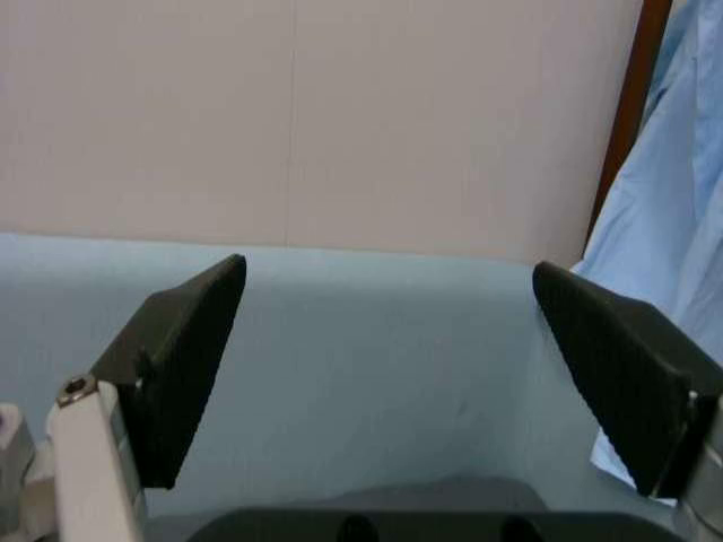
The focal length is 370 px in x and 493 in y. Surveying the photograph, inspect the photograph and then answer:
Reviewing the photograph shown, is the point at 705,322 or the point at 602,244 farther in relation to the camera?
the point at 602,244

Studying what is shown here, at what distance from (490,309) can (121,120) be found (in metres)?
0.769

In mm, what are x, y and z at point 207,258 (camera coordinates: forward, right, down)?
(673, -279, -21)

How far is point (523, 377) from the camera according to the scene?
829mm

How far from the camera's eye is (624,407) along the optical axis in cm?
9.1

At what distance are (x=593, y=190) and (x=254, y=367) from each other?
854mm

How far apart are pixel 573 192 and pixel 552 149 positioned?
10.6 centimetres

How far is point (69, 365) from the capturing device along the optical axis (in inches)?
23.62

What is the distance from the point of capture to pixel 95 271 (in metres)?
0.604

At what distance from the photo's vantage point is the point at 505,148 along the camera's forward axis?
2.714ft

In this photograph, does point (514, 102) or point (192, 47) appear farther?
point (514, 102)

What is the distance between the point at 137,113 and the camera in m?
0.660

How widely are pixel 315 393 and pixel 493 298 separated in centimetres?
40.0

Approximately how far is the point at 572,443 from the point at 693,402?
786 millimetres

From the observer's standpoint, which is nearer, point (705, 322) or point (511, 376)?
point (705, 322)

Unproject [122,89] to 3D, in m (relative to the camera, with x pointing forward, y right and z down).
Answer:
(0.646, -0.420, -0.244)

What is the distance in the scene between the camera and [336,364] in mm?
712

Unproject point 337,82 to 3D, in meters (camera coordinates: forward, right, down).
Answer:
(0.721, -0.043, -0.280)

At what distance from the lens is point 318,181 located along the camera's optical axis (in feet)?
2.485

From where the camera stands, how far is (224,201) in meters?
0.728

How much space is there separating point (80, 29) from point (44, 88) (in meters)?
0.099
